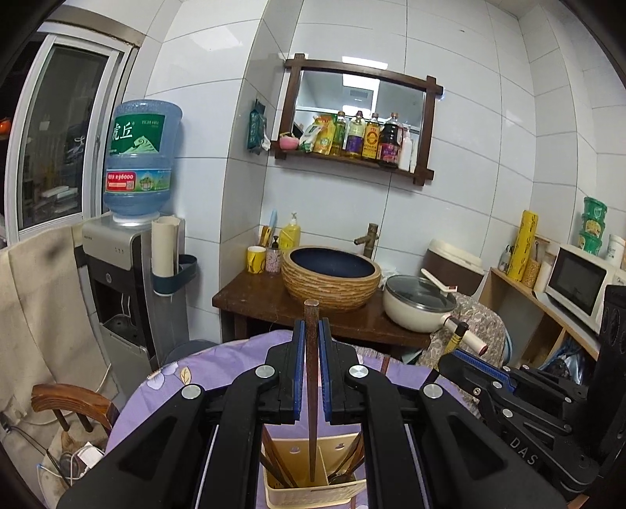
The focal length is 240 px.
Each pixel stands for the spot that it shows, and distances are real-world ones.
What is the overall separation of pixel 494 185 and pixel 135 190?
1.560 m

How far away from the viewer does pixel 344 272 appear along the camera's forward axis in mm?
1046

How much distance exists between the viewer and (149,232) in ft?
1.957

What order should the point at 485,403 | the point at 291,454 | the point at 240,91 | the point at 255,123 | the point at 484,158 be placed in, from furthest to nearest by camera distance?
the point at 484,158
the point at 255,123
the point at 240,91
the point at 291,454
the point at 485,403

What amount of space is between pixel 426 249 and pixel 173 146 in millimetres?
1189

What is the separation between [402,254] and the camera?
1136mm

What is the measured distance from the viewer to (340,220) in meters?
1.130

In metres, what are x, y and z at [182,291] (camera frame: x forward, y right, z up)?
(0.876, -0.533, -0.115)

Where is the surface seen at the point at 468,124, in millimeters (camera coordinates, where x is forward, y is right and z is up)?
(879, 794, 708)

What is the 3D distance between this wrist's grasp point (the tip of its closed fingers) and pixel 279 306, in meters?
0.721

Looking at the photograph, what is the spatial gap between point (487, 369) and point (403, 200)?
3.486 ft

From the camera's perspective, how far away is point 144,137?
20.16 inches

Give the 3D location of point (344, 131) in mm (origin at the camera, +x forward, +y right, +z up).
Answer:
(938, 140, 578)

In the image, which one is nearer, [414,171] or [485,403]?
[485,403]

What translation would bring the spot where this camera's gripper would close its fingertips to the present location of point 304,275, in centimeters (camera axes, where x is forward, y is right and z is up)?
(65.2, -2.8, -0.4)

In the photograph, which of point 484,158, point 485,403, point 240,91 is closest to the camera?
point 485,403

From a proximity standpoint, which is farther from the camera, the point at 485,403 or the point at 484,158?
the point at 484,158

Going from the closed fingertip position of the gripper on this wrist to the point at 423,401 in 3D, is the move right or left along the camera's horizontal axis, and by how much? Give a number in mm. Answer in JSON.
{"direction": "right", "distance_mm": 35}

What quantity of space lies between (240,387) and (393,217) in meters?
1.129

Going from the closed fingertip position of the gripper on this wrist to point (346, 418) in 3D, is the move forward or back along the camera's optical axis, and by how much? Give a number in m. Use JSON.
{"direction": "back", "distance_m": 0.066}

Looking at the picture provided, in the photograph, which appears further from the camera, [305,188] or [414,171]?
[305,188]

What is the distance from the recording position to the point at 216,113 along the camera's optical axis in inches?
26.13

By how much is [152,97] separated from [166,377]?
1.048 m

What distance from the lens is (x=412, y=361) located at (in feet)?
2.603

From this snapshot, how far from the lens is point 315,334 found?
0.120 metres

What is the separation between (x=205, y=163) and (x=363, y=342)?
834 millimetres

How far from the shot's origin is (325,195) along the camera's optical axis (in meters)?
1.104
